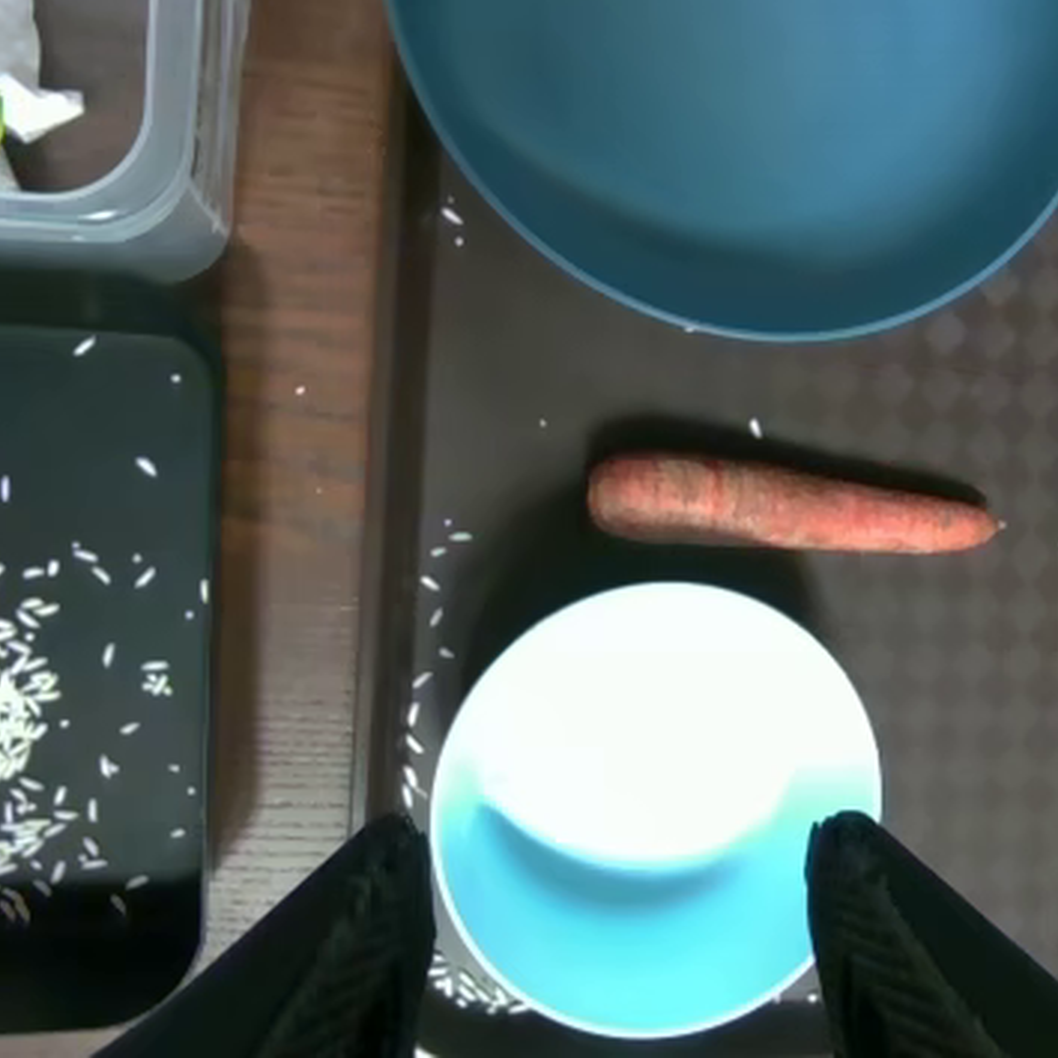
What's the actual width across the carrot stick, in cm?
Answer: 2.2 centimetres.
